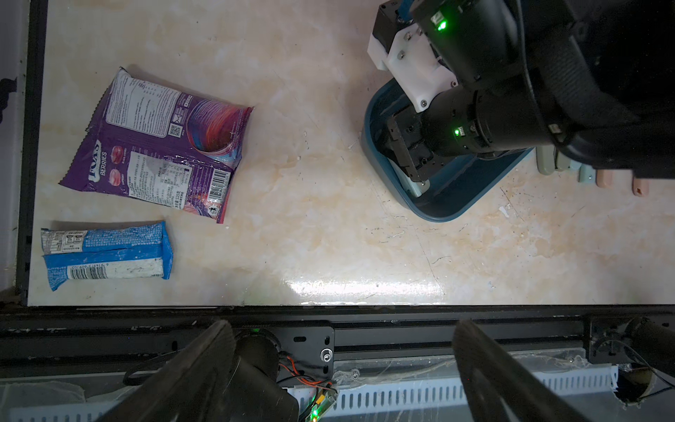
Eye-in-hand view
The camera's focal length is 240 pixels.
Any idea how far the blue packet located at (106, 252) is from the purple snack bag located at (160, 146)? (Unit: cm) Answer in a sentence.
Measured in 3D, the distance from the blue packet located at (106, 252) to the purple snack bag located at (160, 146) is 12.2 cm.
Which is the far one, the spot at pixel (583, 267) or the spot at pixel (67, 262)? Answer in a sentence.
Depth comparison of the spot at pixel (583, 267) and the spot at pixel (67, 262): the farther is the spot at pixel (583, 267).
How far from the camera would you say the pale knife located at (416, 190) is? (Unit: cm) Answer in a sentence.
The distance from the camera to the pale knife located at (416, 190) is 30.1 cm.
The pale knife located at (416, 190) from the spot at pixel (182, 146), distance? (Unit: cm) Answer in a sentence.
As the crow flies, the pale knife located at (416, 190) to the spot at pixel (182, 146) is 27.6 cm.
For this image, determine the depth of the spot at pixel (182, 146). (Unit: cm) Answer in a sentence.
The spot at pixel (182, 146) has a depth from the camera of 25.8 cm.
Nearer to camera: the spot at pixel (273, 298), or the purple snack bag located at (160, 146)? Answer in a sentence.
The nearer to the camera, of the spot at pixel (273, 298) and the purple snack bag located at (160, 146), is the purple snack bag located at (160, 146).
